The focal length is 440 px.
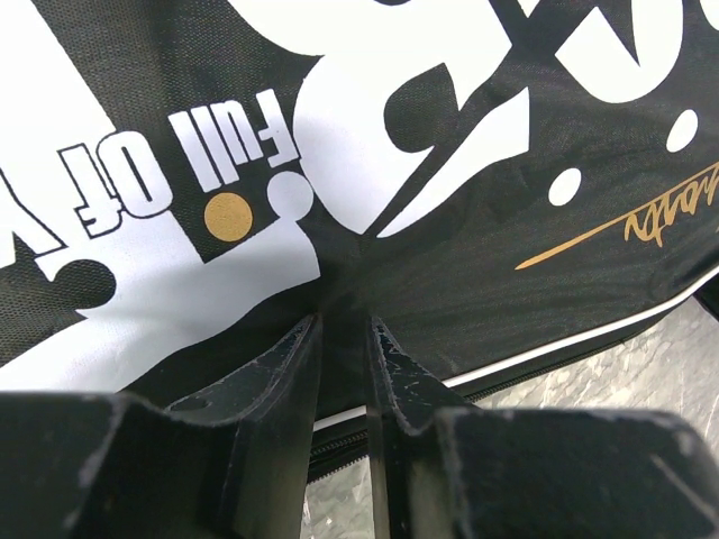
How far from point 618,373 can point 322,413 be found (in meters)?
0.20

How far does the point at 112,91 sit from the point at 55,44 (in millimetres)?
13

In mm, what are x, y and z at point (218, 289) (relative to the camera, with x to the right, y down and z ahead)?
(-40, 5, 127)

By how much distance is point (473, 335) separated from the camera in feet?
0.64

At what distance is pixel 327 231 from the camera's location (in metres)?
0.14

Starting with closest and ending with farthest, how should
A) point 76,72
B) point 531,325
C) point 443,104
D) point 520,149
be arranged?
point 76,72 < point 443,104 < point 520,149 < point 531,325

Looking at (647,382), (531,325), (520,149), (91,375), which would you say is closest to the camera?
(91,375)

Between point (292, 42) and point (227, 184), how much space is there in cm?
4.1

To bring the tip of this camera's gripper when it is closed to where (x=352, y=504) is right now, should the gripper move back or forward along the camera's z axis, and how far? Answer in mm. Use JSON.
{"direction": "forward", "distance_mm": 30}

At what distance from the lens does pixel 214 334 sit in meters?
0.13

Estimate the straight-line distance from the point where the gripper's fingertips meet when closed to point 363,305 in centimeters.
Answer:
1.4

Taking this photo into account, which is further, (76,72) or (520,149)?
(520,149)

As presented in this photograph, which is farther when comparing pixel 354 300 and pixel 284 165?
pixel 354 300

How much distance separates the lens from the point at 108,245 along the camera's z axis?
0.11m

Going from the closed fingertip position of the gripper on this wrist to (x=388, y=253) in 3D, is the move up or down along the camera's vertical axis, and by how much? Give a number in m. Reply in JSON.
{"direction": "up", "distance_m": 0.024}

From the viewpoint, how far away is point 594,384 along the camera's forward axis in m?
0.26

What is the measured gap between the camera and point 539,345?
22.2 cm

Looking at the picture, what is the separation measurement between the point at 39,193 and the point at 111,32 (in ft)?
0.13

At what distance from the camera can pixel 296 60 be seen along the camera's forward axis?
117 mm

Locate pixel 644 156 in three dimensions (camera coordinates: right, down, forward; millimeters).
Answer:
(134, -54, 204)

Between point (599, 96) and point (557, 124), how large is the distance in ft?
0.08

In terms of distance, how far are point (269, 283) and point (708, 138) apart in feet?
0.75

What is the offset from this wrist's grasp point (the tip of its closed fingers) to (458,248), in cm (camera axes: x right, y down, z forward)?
(4.5, -2.7, 2.1)

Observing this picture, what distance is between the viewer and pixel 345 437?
170mm

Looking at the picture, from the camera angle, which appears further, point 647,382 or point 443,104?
point 647,382

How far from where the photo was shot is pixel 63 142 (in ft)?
0.33

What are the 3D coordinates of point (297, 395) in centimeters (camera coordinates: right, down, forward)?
(-1.2, 2.4, 8.4)
